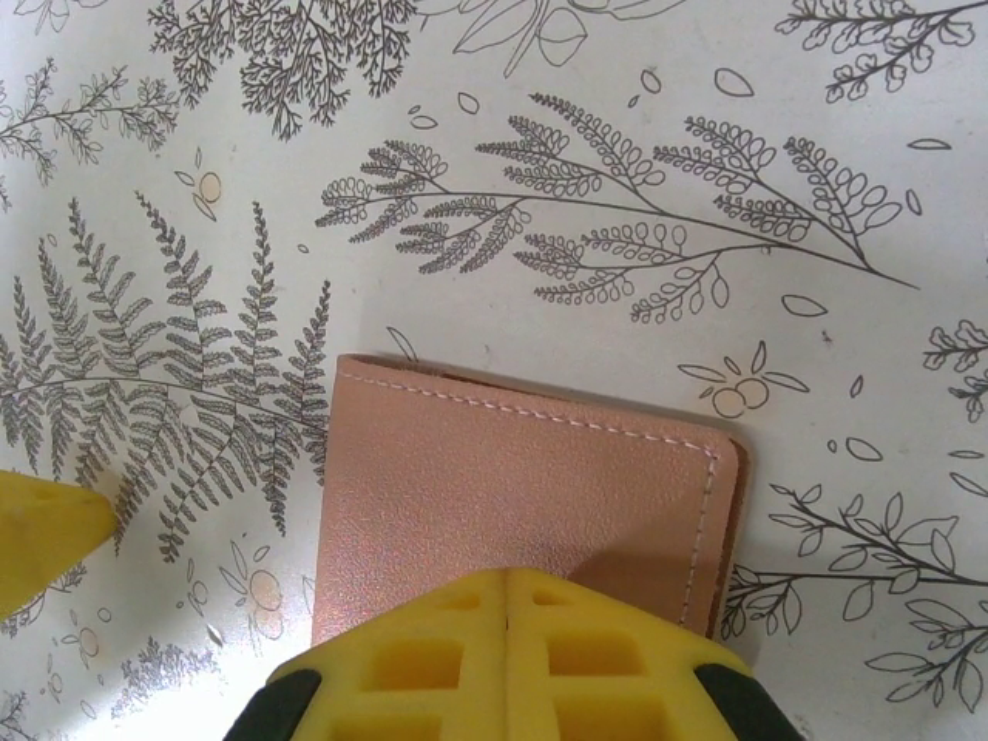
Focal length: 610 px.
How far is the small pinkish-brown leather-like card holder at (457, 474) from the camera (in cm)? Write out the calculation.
Physical size ≈ 7.6 cm
Opposite edges: (325, 498), (734, 533)
Apparent size = √((734 - 325)² + (533 - 498)²) = 410 px
Depth = focal length × physical size / apparent size = 610 × 7.6 / 410 = 11.3 cm
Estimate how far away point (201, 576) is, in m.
0.158
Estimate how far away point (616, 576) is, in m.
0.095
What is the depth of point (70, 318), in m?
0.175
